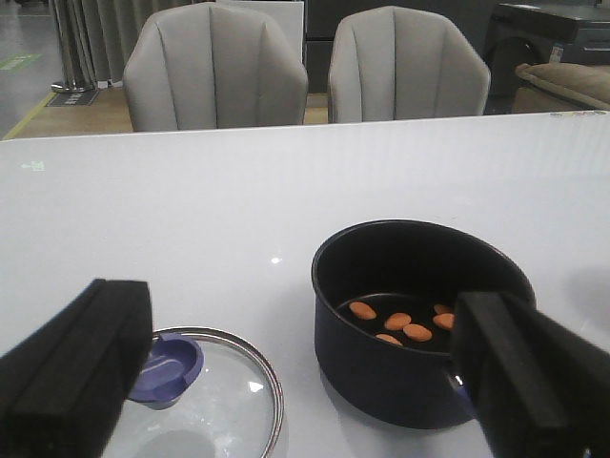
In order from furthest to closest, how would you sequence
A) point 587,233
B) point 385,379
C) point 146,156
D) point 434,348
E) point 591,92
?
point 591,92
point 146,156
point 587,233
point 434,348
point 385,379

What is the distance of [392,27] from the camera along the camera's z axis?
53.91 inches

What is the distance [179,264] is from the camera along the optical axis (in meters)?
0.52

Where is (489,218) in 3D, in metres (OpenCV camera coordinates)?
(0.245, 0.014, 0.627)

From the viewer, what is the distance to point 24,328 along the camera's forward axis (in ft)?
1.42

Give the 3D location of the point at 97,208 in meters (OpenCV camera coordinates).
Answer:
(-0.276, 0.001, 0.624)

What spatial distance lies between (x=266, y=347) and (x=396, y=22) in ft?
3.94

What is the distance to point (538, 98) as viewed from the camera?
1.75m

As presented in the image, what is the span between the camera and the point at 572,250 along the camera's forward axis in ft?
1.85

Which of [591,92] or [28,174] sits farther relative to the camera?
[591,92]

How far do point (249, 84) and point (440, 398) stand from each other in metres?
1.13

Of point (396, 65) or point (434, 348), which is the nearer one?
point (434, 348)

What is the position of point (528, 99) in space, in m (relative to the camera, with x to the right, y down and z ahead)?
(0.848, -0.412, 1.794)

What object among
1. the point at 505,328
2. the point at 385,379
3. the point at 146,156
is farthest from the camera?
the point at 146,156

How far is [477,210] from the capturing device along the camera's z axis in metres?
0.65

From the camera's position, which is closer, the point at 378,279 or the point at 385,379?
the point at 385,379

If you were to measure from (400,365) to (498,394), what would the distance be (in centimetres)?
23.8

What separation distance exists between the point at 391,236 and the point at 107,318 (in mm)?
379

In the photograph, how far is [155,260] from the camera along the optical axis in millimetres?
526

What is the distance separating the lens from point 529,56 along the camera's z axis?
2.03 metres

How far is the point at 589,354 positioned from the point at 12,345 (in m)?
0.46

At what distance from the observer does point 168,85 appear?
125.6 centimetres

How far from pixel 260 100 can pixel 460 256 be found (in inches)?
39.17
